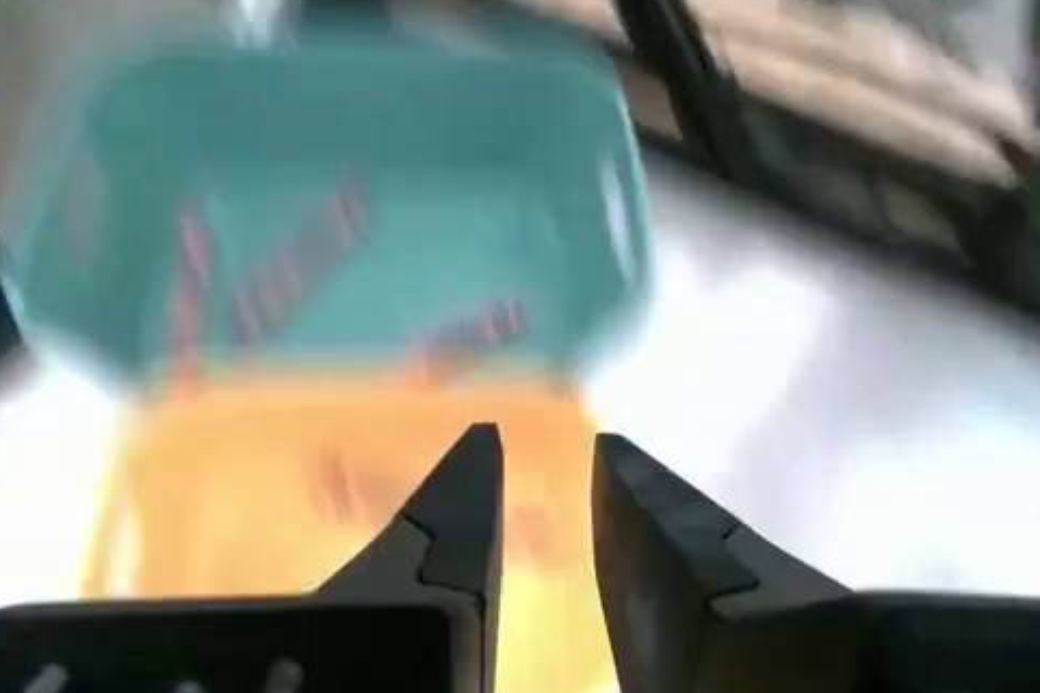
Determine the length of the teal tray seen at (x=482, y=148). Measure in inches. close to 8.1in
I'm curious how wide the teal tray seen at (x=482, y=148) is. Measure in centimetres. It's about 12.3cm across.
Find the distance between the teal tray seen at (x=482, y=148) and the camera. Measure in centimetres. That's 31.1cm.
